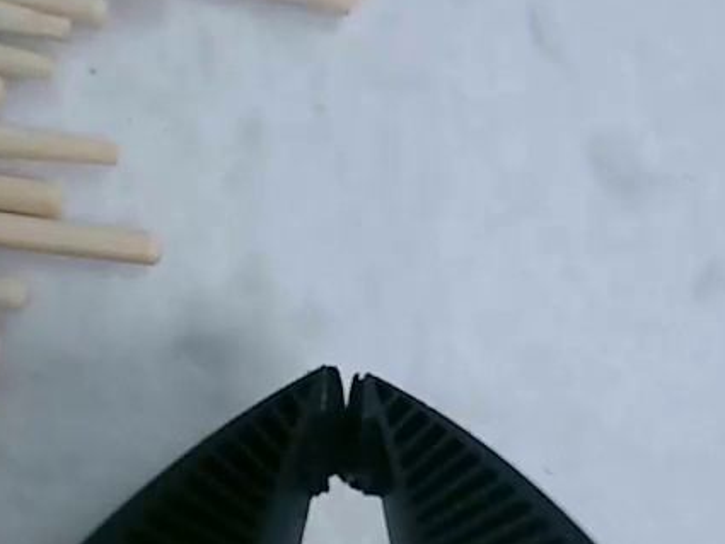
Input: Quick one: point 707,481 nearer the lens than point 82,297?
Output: no
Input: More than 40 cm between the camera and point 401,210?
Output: no
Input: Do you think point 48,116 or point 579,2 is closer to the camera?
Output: point 48,116
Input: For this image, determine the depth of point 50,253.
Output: 14.2 cm
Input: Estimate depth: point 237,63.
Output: 15.7 cm
